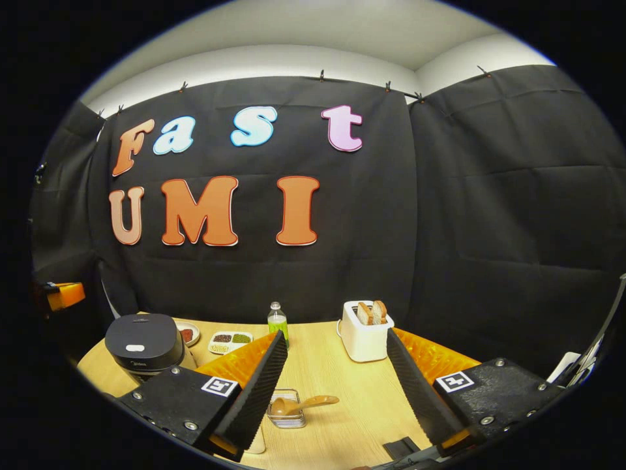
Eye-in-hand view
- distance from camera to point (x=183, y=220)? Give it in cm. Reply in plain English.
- Point (x=183, y=220) has a depth from the camera of 77.5cm.
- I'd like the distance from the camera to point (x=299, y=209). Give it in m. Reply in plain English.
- Along the camera's viewing axis, point (x=299, y=209) is 0.861m out.
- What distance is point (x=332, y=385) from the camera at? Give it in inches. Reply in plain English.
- The distance from the camera to point (x=332, y=385) is 16.3in.
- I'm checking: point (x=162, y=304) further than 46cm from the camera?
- yes
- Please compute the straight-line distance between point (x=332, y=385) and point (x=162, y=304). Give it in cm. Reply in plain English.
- Straight-line distance, point (x=332, y=385) to point (x=162, y=304): 90.0cm.
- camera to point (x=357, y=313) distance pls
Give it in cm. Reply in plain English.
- Relative to the camera, point (x=357, y=313) sits at a depth of 59.4cm.
